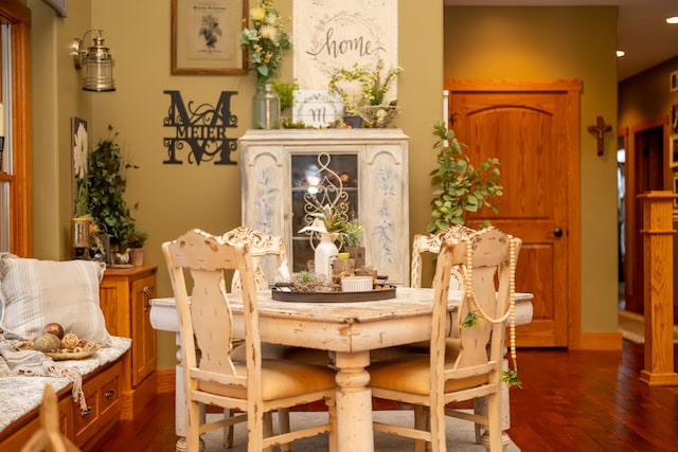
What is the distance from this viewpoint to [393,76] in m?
5.69

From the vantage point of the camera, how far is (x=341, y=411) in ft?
9.84

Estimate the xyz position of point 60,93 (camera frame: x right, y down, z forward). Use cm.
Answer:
(-156, -75, 497)

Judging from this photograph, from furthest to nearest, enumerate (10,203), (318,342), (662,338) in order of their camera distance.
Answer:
(662,338) > (10,203) > (318,342)

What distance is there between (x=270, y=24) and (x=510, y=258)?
9.69 ft

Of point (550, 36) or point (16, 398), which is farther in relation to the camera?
point (550, 36)

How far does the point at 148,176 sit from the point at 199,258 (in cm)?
290

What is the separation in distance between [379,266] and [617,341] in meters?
2.95

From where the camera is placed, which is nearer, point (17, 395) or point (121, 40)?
point (17, 395)

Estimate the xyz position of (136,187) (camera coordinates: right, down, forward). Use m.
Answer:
(-1.33, -0.25, 5.79)

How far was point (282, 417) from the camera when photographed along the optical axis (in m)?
4.00

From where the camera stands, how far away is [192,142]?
5781 mm

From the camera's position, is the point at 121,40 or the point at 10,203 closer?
the point at 10,203

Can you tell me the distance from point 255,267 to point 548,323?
11.8 ft

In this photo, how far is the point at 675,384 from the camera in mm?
5664

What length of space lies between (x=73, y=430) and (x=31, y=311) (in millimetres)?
647

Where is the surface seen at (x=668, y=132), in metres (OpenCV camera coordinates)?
(3.51, -0.99, 9.40)

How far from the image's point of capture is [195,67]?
227 inches

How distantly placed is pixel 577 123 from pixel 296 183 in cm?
312

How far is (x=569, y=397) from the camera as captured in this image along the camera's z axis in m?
5.31

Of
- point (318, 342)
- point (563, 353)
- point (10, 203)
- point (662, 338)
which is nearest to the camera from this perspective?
point (318, 342)

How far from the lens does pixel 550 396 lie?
5.35 meters

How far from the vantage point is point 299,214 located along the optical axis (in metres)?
5.24
